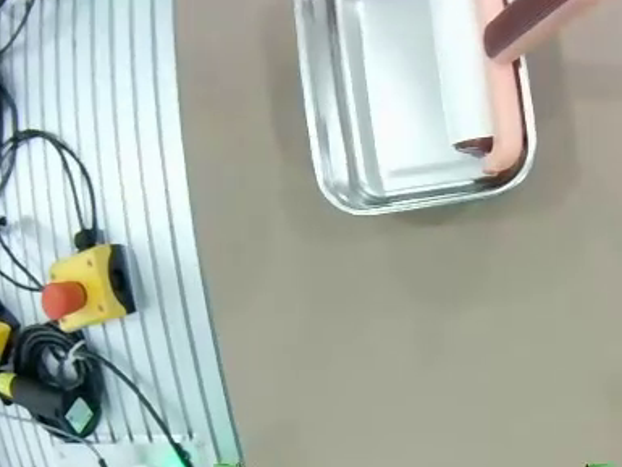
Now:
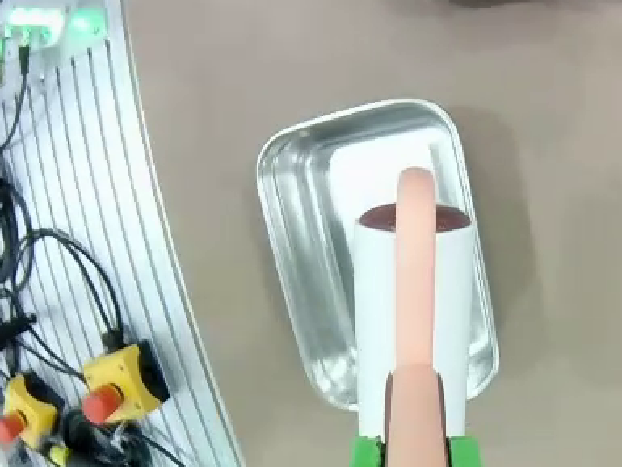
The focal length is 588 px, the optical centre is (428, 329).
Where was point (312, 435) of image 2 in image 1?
[302, 294]
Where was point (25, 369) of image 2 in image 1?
out of view
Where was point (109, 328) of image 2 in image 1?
[82, 227]
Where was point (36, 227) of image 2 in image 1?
[24, 128]
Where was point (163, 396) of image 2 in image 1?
[130, 308]
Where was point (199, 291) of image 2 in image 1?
[199, 132]
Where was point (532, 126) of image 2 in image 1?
out of view
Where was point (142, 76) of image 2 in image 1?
out of view
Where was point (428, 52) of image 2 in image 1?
out of view
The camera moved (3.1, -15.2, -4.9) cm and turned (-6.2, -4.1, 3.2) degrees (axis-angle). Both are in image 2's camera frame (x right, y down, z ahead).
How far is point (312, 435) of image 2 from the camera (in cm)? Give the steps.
Same point in image 1: (302, 294)
Lens distortion: small
With the camera's turn undone = (302, 294) rotated by (6.2, 4.1, -3.2) degrees = (341, 236)
Parallax in y = 236 - 435 = -199 px
Pixels from centre = 236 - 329 = -93 px
Depth = (focal length × move down - pixels from centre × move ahead) / parallax = (588 × (-15.2) - (-93) × (-4.9)) / (-199) = (-8937.6 - 455.7) / (-199) = -9393.3 / (-199) = 47.2 cm
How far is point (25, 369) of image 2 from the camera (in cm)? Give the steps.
Same point in image 1: out of view, so can't triangulate
Estimated depth ≈ 72.1 cm
